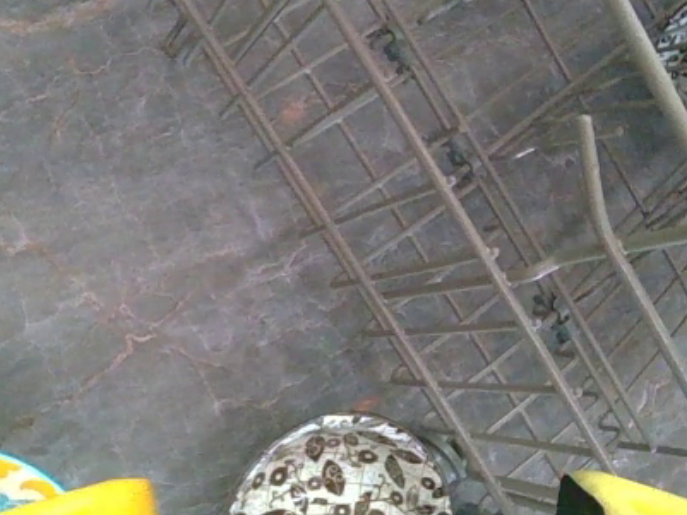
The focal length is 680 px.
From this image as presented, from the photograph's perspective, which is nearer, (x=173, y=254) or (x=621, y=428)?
(x=173, y=254)

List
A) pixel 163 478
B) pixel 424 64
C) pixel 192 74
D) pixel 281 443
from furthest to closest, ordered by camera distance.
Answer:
pixel 424 64
pixel 192 74
pixel 163 478
pixel 281 443

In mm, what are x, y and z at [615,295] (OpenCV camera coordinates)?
(191, 26, 469)

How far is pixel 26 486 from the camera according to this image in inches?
9.39

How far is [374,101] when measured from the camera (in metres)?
0.41

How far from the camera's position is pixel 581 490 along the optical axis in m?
0.08

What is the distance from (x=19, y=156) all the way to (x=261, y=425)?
17.5 cm

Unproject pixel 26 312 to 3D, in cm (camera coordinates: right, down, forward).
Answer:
(-14.4, 2.5, 30.6)

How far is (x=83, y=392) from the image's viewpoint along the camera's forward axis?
31.1cm

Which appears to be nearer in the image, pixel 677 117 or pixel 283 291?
pixel 677 117

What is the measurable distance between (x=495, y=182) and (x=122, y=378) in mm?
258

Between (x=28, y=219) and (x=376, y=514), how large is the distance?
0.22 meters

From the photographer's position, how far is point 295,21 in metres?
0.39

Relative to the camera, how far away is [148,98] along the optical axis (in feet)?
1.13

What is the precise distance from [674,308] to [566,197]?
0.411 ft

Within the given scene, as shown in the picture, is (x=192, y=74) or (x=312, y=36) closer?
(x=192, y=74)

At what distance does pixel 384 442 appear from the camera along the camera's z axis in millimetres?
328

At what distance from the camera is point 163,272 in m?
0.34

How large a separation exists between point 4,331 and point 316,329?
0.500ft

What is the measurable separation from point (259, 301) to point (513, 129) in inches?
8.24

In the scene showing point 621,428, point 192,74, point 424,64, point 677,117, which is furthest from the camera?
point 621,428

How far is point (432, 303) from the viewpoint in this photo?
1.322 feet

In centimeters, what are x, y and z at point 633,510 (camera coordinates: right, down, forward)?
(3.4, 2.9, 7.7)
